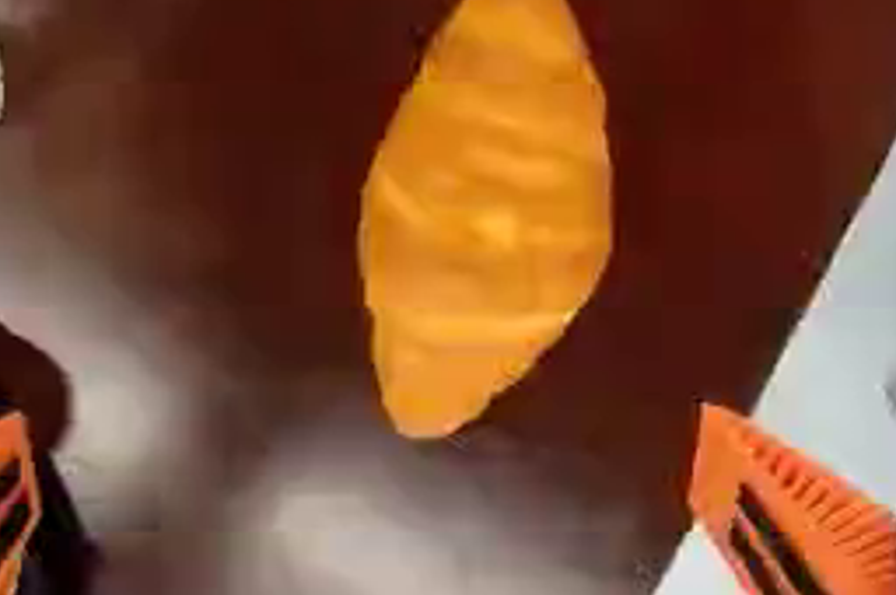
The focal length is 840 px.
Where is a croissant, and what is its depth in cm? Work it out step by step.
Position in the image: (488, 180)
Edge pixels: (362, 199), (610, 199)
Apparent span = 610 - 362 = 248 px
Physical span ≈ 6.6 cm
Distance = focal length * physical span / apparent span = 840 * 6.6 / 248 = 22.4 cm
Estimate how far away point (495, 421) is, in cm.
28.7
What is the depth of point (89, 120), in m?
0.303
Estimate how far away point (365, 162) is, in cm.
27.0
